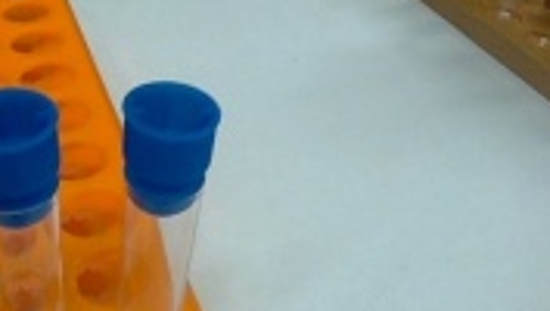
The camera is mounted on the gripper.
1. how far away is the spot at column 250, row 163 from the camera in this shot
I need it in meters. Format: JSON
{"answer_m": 0.282}
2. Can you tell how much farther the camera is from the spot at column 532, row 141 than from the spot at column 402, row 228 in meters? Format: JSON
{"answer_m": 0.056}
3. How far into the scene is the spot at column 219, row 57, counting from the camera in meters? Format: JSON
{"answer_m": 0.338}
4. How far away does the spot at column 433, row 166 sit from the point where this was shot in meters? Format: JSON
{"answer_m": 0.296}
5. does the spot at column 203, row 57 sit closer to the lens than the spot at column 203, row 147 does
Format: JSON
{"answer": false}
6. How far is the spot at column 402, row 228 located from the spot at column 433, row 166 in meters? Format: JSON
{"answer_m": 0.044}
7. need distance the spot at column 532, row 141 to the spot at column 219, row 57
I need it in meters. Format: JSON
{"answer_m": 0.156}
